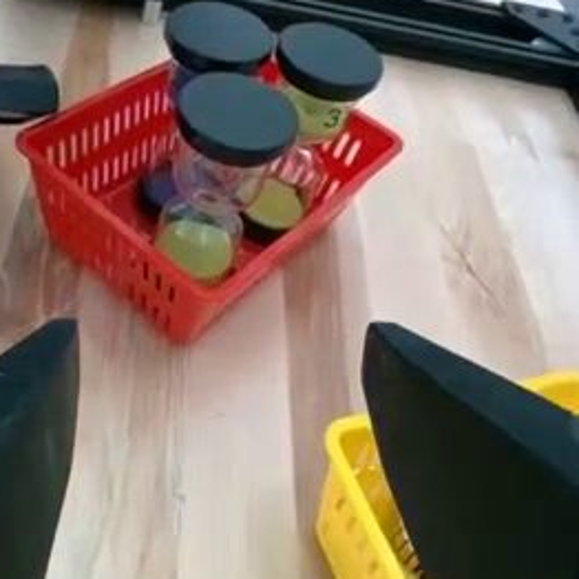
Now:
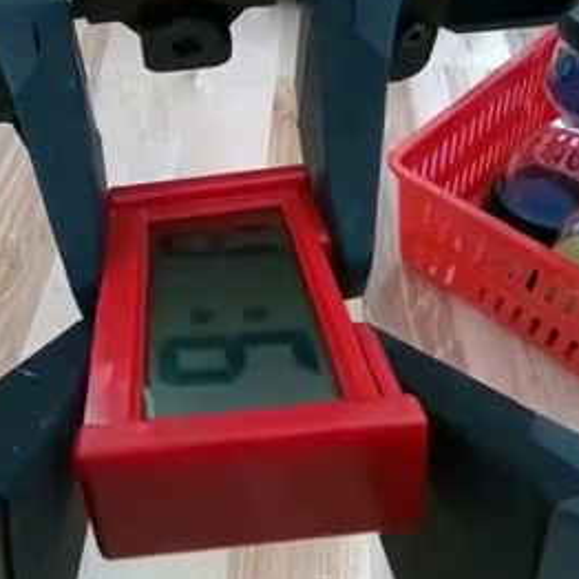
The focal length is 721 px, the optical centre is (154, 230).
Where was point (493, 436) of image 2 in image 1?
on the gripper
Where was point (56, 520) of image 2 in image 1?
on the gripper
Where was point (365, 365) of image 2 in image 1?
on the gripper
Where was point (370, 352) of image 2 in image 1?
on the gripper
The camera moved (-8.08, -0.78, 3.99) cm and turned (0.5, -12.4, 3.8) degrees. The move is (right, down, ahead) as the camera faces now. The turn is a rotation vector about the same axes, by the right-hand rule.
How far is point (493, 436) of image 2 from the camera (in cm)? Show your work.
Same point in image 1: it moves with the camera, so can't triangulate
Estimated depth ≈ 6.9 cm
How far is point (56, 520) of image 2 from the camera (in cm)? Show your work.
Same point in image 1: it moves with the camera, so can't triangulate
Estimated depth ≈ 7.7 cm
